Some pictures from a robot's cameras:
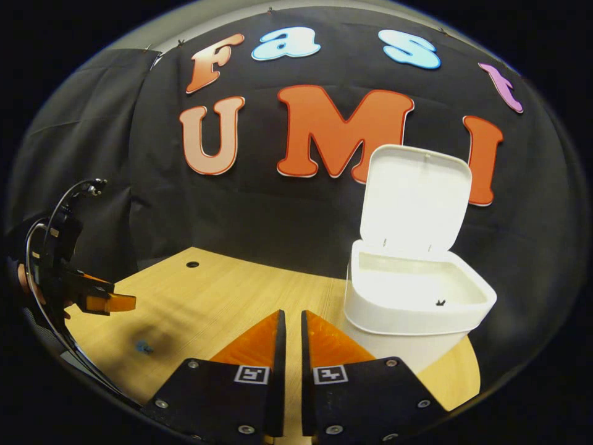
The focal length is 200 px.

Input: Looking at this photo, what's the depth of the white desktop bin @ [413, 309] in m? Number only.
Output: 0.154
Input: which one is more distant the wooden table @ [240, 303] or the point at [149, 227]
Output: point at [149, 227]
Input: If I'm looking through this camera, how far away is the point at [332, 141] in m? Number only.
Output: 0.460
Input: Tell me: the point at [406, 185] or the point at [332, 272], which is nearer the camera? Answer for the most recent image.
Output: point at [406, 185]
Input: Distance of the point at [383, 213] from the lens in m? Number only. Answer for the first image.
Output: 0.310
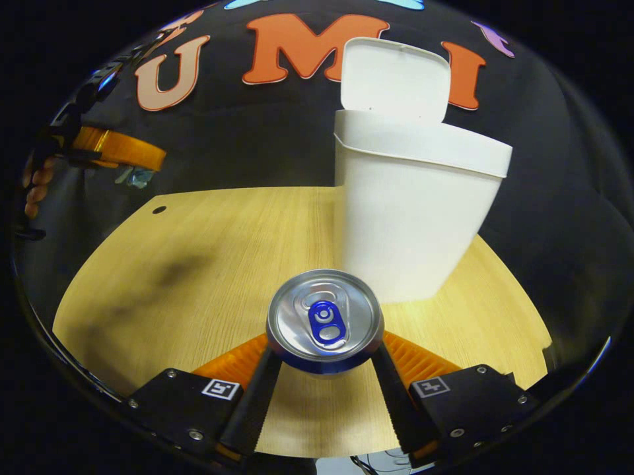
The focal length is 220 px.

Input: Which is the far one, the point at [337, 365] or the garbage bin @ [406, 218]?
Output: garbage bin @ [406, 218]
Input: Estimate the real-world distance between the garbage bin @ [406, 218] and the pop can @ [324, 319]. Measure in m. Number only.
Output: 0.138
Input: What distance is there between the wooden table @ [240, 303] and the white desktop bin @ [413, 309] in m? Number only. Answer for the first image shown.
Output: 0.452
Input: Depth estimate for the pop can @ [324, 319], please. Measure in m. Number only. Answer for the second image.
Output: 0.098
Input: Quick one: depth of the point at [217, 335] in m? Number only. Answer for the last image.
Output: 0.217
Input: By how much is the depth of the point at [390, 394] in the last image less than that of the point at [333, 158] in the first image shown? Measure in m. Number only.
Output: 0.411
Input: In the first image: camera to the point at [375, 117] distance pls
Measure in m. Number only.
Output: 0.399
